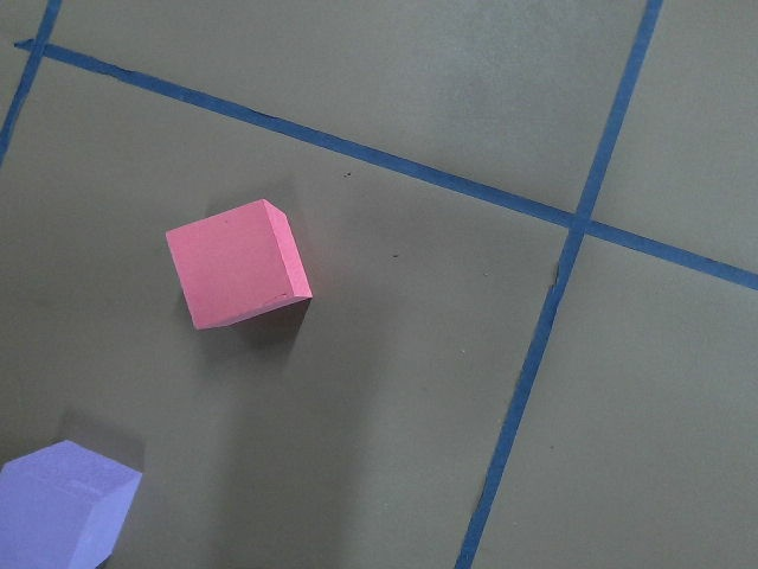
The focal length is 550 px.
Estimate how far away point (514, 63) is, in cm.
37.2
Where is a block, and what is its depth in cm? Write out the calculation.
Position in the image: (238, 263)
Endpoints: (221, 214), (255, 315)
Apparent size = sqrt((255 - 221)^2 + (315 - 214)^2) = 107 px
Real size ≈ 6.2 cm
Distance from the camera = focal length * real size / apparent size = 550 * 6.2 / 107 = 31.9 cm
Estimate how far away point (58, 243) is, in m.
0.384
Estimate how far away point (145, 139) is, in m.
0.383
